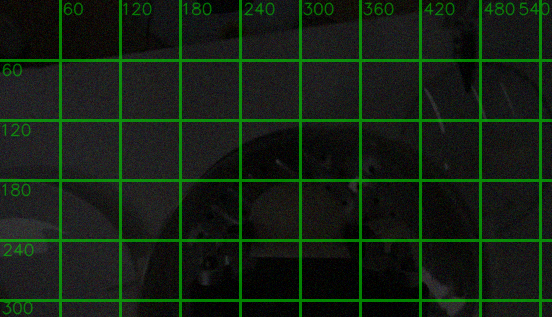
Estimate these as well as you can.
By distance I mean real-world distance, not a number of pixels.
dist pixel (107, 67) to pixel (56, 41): 37.1 inches.
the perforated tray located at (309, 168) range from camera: 12.1 inches.
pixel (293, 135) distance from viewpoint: 9.2 inches.
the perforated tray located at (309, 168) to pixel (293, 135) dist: 3.2 inches.
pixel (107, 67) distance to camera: 16.4 inches.
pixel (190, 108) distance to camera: 17.0 inches.
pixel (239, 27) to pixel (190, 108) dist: 23.1 inches.
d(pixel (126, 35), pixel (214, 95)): 35.1 inches.
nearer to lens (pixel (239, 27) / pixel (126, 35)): Pixel (239, 27).
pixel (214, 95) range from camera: 17.2 inches.
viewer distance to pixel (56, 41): 43.5 inches.
